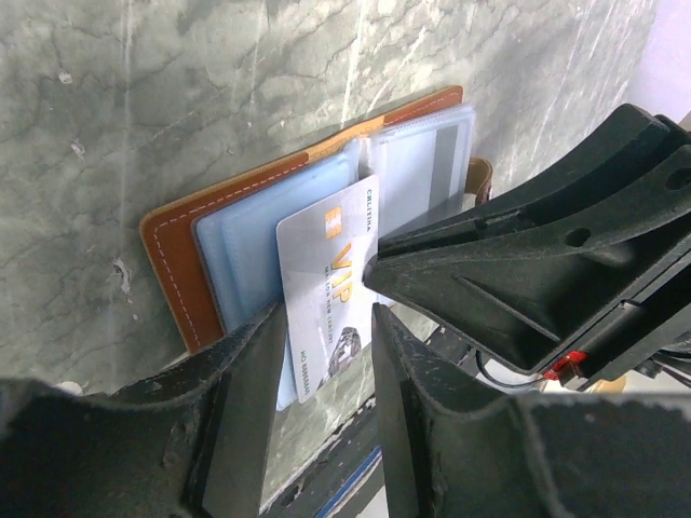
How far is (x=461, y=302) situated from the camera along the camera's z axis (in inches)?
6.92

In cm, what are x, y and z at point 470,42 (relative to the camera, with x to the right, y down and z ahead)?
(5.9, -10.3, 19.7)

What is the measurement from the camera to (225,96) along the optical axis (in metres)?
0.12

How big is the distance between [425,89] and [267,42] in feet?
0.29

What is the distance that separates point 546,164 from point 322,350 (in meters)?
0.27

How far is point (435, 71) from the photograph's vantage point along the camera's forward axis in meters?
0.19

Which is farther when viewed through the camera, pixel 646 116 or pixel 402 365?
pixel 646 116

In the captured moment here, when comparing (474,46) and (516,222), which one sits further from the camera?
(474,46)

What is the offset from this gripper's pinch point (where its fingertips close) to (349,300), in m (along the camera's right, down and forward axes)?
(0.001, -0.002, 0.031)

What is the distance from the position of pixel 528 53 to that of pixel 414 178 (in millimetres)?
131

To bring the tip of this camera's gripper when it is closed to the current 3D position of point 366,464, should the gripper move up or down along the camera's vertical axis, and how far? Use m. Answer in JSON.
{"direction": "down", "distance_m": 0.121}

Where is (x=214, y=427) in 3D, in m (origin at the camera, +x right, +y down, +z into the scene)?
(-0.021, 0.026, 0.067)

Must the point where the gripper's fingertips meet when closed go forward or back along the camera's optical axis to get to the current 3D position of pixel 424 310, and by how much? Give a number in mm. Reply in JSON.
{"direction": "forward", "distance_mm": 31}

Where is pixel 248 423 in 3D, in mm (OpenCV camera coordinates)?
(-20, 34, 89)

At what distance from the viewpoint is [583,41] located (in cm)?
30.7

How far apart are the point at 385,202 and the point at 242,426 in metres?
0.12

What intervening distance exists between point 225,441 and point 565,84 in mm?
344

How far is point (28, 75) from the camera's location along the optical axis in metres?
0.08

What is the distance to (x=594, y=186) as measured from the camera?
0.16m

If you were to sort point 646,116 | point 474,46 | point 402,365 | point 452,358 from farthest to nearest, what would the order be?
point 452,358
point 474,46
point 646,116
point 402,365

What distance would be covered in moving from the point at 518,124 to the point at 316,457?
0.24m

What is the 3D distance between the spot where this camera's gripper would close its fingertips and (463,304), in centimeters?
5.6

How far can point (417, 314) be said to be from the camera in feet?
0.88

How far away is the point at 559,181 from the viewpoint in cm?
16.6

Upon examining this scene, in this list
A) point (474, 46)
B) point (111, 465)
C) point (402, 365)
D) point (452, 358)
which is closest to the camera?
point (111, 465)

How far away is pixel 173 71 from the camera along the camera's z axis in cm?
10.5

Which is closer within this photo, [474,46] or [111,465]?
[111,465]
